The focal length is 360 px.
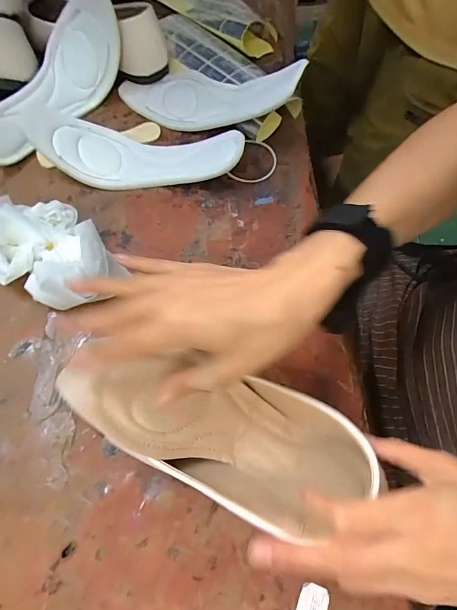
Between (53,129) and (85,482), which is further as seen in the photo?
(53,129)

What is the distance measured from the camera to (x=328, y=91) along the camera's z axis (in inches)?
21.49

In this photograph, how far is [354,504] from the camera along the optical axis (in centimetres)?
21.5

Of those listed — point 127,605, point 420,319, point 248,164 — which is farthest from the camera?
point 248,164

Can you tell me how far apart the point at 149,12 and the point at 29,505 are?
20.06 inches

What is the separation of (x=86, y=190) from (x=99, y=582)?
0.367 meters

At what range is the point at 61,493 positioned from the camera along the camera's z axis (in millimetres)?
285

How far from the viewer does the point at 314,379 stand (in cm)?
31.9

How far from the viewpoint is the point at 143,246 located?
14.88 inches

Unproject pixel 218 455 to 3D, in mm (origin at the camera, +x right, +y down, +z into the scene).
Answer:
(-8, 116, 279)

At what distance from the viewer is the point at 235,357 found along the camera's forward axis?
0.711 feet

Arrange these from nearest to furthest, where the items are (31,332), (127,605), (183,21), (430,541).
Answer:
1. (430,541)
2. (127,605)
3. (31,332)
4. (183,21)

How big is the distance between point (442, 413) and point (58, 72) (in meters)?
0.563

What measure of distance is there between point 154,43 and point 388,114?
0.312m

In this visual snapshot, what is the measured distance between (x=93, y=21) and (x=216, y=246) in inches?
11.55

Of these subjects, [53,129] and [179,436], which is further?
[53,129]

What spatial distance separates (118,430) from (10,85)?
0.427m

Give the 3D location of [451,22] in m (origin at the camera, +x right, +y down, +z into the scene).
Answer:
(0.234, -0.296, 0.380)

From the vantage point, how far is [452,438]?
31.4 cm

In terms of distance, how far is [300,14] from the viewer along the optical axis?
1303mm

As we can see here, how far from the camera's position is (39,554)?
0.880 ft

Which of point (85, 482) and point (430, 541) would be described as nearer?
point (430, 541)

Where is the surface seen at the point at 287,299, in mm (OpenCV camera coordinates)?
(35, -4, 217)
